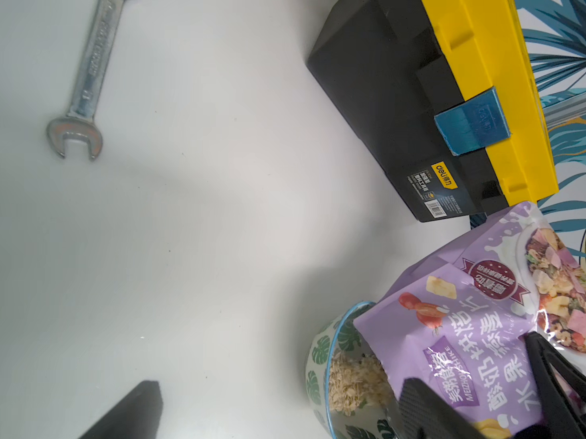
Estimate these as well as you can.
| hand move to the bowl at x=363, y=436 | Right: 75 mm / down: 166 mm / forward: 75 mm. |
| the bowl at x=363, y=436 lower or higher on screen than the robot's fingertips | Lower. |
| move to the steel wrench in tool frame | Left: 122 mm / up: 71 mm / forward: 108 mm. |
